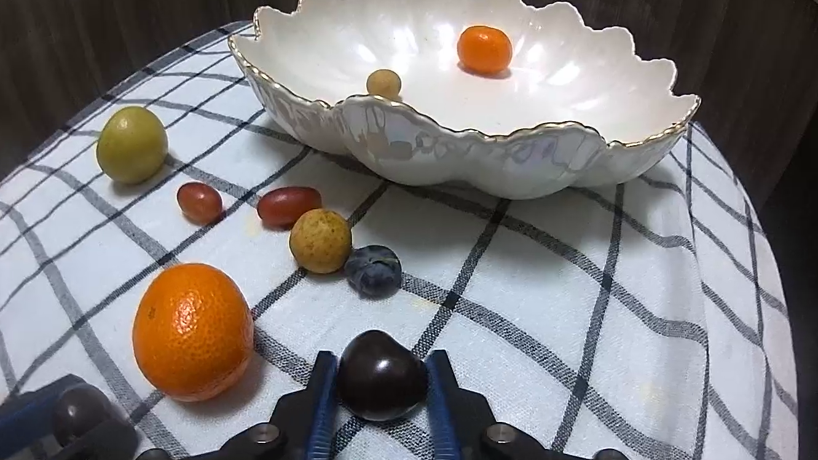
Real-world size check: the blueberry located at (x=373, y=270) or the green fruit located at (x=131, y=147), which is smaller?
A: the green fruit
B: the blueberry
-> B
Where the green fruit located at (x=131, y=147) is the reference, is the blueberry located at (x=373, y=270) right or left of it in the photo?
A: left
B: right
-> B
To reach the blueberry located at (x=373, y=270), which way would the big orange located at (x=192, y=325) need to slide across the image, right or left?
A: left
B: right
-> B
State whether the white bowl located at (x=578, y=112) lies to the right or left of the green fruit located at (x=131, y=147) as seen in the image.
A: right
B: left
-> A
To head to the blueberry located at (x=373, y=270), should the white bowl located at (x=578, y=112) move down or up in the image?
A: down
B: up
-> A
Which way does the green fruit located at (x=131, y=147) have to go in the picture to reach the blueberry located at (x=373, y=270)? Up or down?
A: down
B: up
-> A
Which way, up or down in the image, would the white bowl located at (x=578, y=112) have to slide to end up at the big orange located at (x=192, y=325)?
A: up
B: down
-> B
